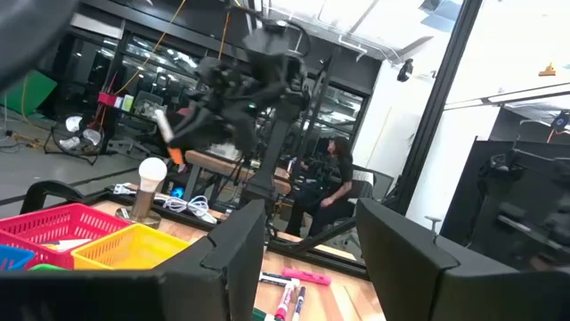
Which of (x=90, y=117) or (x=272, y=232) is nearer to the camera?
(x=272, y=232)

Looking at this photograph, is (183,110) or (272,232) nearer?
(183,110)

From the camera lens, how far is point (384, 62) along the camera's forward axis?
430.1 centimetres

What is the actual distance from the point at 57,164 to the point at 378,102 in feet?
13.984

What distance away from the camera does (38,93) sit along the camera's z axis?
3.713 meters

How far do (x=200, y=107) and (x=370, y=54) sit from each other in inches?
176.80

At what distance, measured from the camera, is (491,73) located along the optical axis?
137.86 inches

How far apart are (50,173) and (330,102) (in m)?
3.693

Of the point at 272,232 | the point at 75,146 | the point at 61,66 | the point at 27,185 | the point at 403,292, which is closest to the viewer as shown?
the point at 403,292

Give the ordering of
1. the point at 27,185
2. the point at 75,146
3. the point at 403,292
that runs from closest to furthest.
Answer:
the point at 403,292, the point at 27,185, the point at 75,146

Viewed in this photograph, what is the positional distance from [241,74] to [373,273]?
15.52 inches

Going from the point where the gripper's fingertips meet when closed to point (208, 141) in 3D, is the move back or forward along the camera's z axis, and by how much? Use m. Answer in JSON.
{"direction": "forward", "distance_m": 0.314}

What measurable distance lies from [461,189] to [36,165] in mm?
4584

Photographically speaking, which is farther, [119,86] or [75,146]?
[119,86]

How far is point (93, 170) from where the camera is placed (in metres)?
3.535

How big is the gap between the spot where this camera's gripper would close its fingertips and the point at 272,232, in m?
0.712

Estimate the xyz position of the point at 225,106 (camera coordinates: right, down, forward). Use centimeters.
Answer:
(-9.0, -8.4, 42.4)

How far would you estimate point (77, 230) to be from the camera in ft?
1.671

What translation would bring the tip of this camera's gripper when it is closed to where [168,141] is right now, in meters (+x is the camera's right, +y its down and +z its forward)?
(-0.180, -0.051, 0.305)

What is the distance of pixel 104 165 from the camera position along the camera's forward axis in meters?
3.904

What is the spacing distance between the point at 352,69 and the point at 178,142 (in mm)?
4485

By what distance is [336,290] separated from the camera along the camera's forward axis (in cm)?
65.4

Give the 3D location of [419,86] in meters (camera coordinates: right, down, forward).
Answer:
(1.853, -1.072, 4.028)

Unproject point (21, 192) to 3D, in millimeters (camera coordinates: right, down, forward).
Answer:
(-2295, 248, 2475)

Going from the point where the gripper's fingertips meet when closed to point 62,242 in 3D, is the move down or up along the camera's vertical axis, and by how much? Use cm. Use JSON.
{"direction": "down", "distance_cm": 11.1}

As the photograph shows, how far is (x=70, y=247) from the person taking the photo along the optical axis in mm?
464

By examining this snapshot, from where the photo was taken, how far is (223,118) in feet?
1.340
